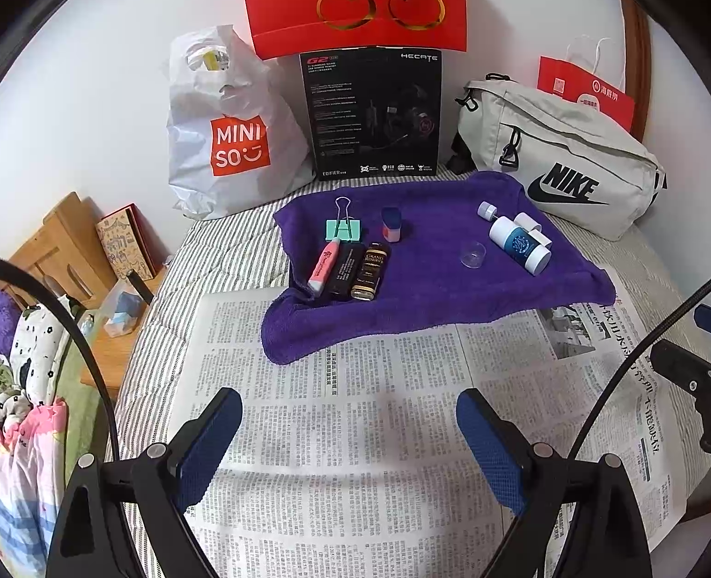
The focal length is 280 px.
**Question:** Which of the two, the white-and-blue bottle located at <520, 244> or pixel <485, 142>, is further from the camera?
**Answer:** pixel <485, 142>

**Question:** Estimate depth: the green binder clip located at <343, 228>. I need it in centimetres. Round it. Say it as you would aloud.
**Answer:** thirty-three centimetres

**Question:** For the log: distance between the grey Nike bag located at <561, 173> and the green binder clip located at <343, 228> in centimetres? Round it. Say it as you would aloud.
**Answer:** thirty-four centimetres

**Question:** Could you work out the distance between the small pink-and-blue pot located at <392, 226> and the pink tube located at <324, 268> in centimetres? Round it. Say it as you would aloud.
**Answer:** nine centimetres

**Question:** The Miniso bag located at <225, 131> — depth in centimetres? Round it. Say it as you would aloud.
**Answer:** thirty-two centimetres

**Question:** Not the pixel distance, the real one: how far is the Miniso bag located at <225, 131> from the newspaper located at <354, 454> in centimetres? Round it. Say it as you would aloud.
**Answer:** forty-one centimetres

